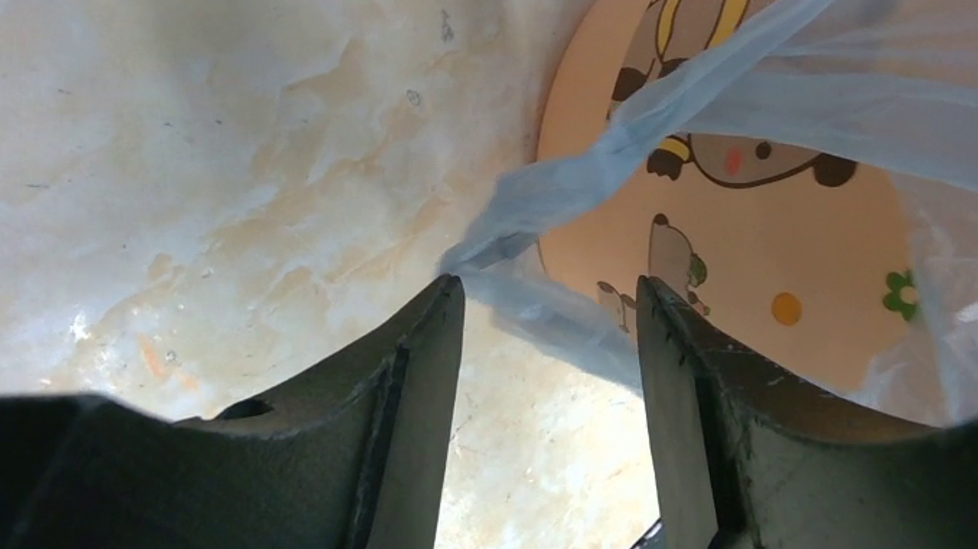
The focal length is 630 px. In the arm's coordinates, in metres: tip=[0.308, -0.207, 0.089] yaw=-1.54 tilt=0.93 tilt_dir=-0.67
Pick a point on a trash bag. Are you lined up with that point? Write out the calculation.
Trash bag: pixel (977, 92)
Going straight down, the gripper lands at: (393, 231)
Offset right in the picture: about 0.037 m
Offset up in the picture: about 0.048 m
Picture right, in the arm's axes = (cos(yaw), sin(yaw)) = (cos(-1.54), sin(-1.54)) = (0.031, -1.000)
Picture up, in the arm's axes = (-sin(yaw), cos(yaw)) = (1.000, 0.031)
Move = offset right * picture right + offset up * picture up = 0.037 * (0.031, -1.000) + 0.048 * (1.000, 0.031) = (0.049, -0.036) m
Goal = tip + move = (0.308, -0.207) + (0.049, -0.036) = (0.357, -0.243) m
Distance to move = sqrt(0.049^2 + (-0.036)^2) = 0.061 m
Lined up (within 0.02 m)? 0.061 >= 0.02, so no
